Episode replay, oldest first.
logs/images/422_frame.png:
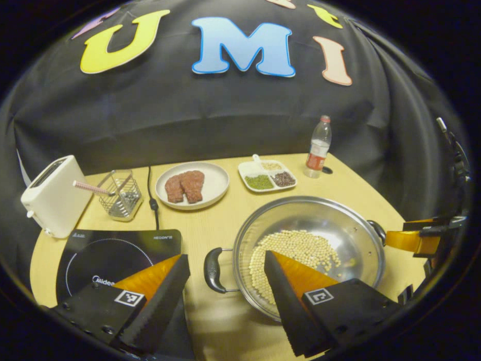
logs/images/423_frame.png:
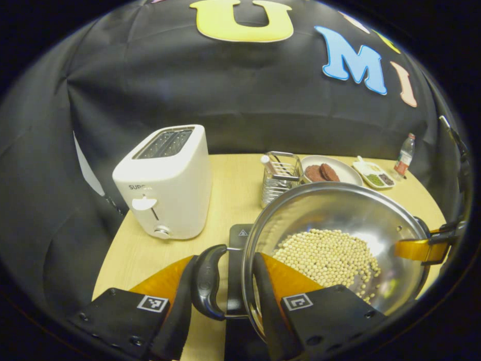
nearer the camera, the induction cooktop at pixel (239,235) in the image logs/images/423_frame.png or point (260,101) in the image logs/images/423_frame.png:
the induction cooktop at pixel (239,235) in the image logs/images/423_frame.png
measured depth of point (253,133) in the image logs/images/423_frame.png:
52.9 centimeters
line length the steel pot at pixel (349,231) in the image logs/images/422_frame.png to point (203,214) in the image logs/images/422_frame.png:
34.0 centimeters
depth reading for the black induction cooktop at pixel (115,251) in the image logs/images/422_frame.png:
20.3 centimeters
